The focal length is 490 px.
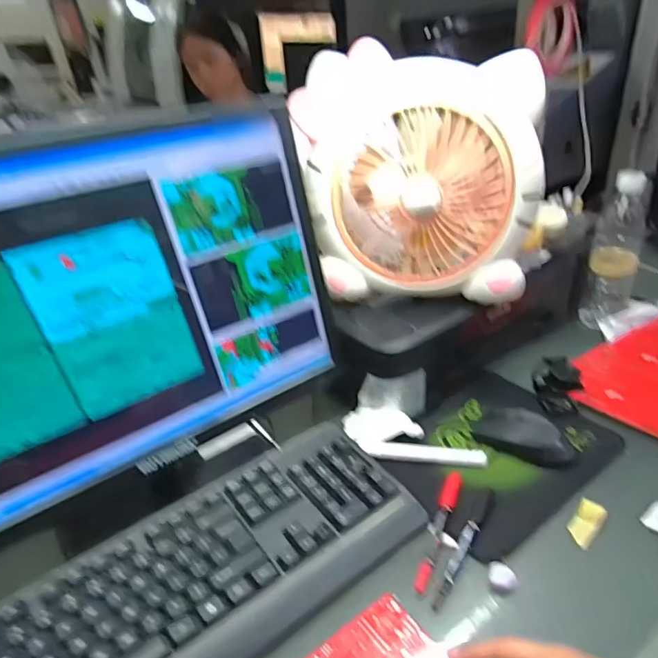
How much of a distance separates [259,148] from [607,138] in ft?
5.197

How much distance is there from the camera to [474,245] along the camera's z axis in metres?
0.552

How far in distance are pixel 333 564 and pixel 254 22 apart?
7.522 ft

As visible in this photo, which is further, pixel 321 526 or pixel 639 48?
pixel 639 48

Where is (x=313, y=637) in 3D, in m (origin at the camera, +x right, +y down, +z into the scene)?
(-0.013, 0.262, 0.393)

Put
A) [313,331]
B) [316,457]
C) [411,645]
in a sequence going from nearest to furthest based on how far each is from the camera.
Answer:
[411,645] < [316,457] < [313,331]

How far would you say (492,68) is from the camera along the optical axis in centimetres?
49.6

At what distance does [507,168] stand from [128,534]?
508mm

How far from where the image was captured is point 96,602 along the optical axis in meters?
0.385

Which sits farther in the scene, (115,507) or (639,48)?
(639,48)

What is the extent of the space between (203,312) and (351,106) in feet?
0.832

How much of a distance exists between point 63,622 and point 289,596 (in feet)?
0.561

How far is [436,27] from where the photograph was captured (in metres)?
2.120

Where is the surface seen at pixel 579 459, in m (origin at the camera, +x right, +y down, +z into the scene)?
(0.281, 0.147, 0.515)

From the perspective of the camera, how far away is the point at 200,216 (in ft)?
1.518

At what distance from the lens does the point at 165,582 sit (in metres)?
0.395

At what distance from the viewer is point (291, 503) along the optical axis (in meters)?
0.458

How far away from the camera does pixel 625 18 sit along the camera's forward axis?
1518 millimetres

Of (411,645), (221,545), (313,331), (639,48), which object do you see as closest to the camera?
(411,645)

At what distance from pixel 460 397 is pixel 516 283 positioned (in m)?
0.168

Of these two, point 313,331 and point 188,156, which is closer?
point 188,156

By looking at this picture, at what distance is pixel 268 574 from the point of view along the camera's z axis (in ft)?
1.310

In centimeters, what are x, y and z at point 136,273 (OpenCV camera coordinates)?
(-16.1, -4.4, 44.0)
